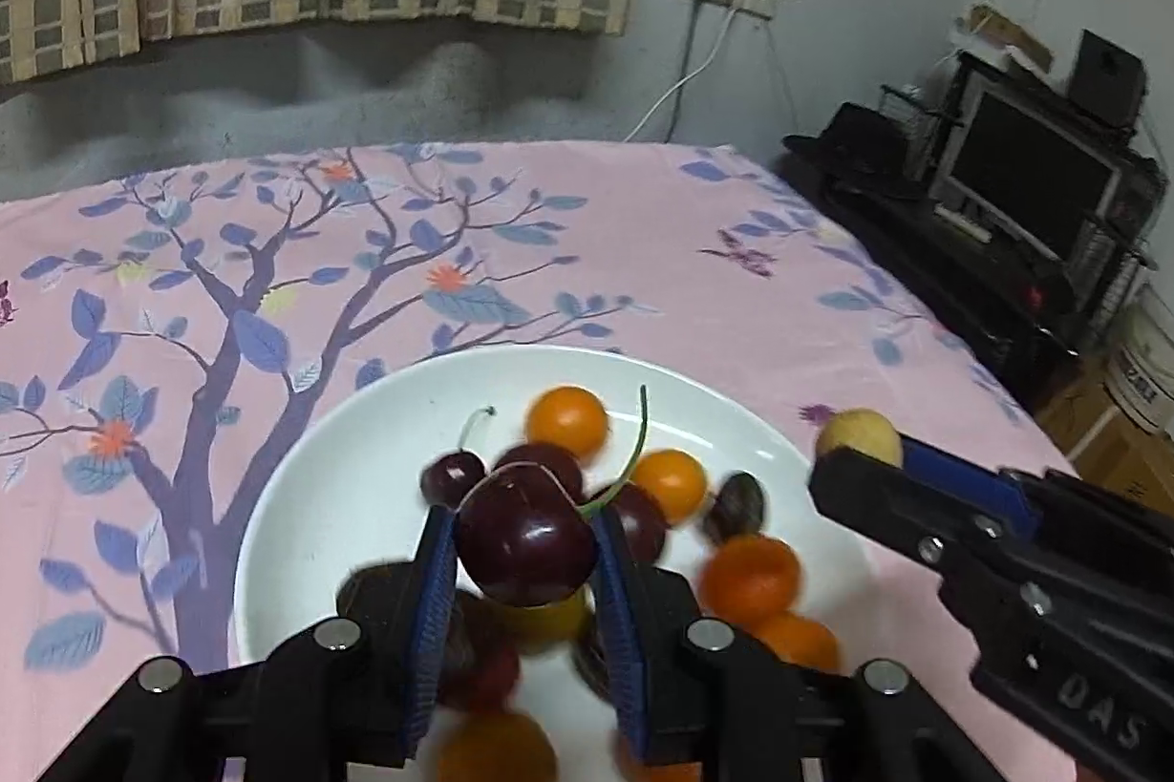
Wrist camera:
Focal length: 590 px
From the image, the width of the dark cherry seen at (527, 550) is estimated at 0.025 m.
The photo places the dark cherry seen at (527, 550) at a depth of 0.105 m.
The distance separating the dark cherry seen at (527, 550) and the white plate seen at (339, 459) is roughly 0.155 m.
The distance between the camera and the white plate seen at (339, 459) comes out to 0.239 m.
